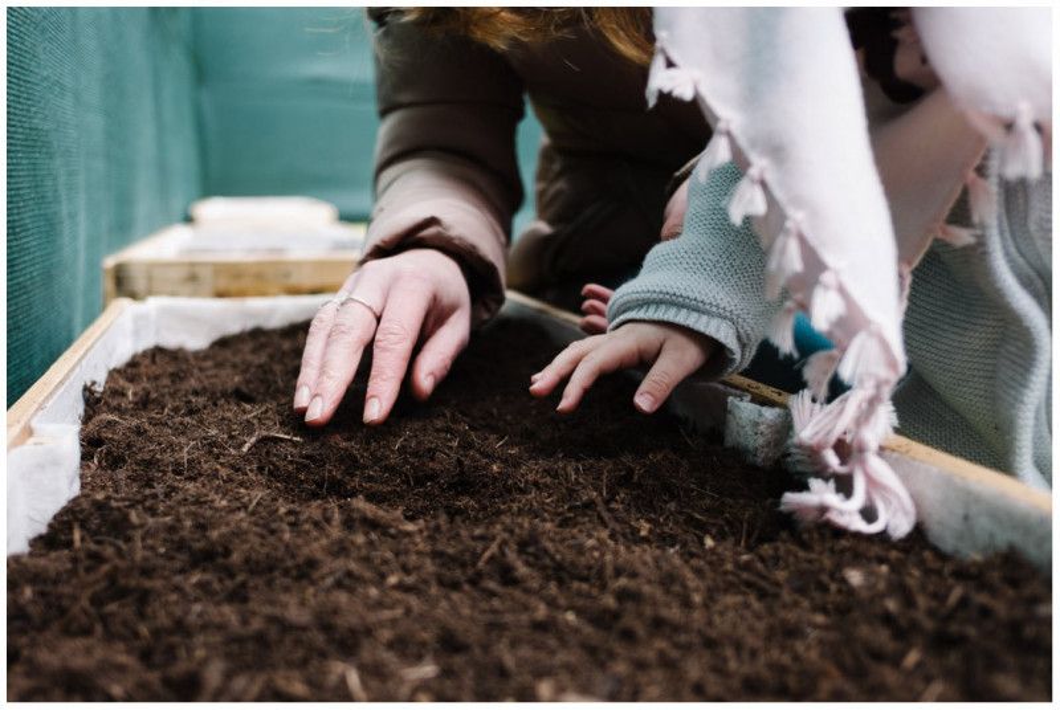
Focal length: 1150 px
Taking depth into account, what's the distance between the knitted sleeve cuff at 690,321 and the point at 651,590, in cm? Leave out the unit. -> 19.0
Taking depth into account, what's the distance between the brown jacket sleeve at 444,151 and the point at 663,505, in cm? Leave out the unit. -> 52.3
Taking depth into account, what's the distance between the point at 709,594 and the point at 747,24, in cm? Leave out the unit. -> 27.4
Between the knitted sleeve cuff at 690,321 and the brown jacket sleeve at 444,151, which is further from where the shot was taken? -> brown jacket sleeve
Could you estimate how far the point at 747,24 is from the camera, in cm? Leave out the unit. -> 55.9
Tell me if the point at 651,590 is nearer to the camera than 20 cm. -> No
